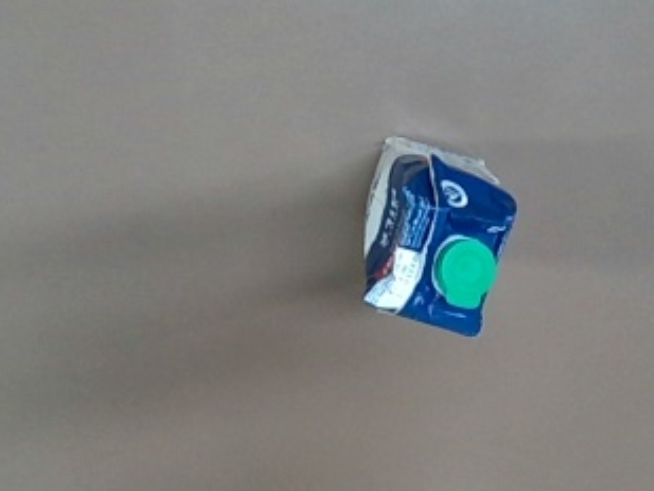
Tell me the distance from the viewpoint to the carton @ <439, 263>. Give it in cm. Roughly 41.4 cm.
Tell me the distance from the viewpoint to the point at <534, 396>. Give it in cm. Roughly 64.0 cm.
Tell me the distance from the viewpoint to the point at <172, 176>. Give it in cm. Roughly 61.6 cm.
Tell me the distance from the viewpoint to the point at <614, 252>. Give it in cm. Roughly 61.1 cm.
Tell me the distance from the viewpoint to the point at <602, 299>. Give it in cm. Roughly 61.9 cm.
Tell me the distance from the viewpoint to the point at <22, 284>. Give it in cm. Roughly 64.0 cm.
